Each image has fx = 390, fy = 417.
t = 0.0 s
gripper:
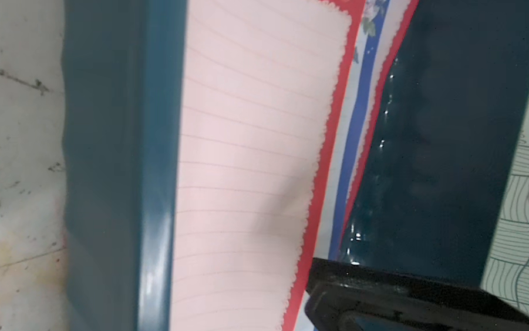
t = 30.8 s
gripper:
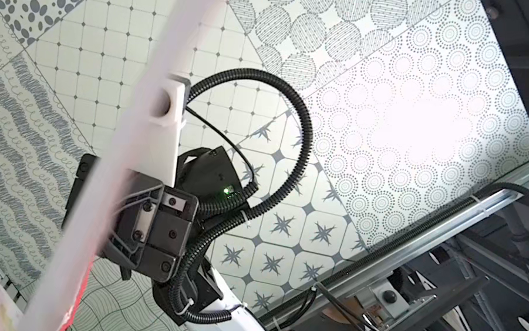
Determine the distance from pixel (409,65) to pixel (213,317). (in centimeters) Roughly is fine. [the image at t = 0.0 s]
around 17 centimeters

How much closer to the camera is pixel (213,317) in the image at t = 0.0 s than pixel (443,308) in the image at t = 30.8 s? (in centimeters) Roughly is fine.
55 centimeters

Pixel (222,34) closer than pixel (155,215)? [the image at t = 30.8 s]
nope

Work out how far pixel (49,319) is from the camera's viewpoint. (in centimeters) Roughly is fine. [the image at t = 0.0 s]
around 12 centimeters

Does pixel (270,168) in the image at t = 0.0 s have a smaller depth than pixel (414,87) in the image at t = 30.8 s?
yep

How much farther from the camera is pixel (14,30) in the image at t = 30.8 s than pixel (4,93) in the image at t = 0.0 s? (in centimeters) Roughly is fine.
51 centimeters

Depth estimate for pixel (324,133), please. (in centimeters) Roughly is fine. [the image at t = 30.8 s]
around 78 centimeters

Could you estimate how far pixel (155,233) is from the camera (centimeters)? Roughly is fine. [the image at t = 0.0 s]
around 7 centimeters

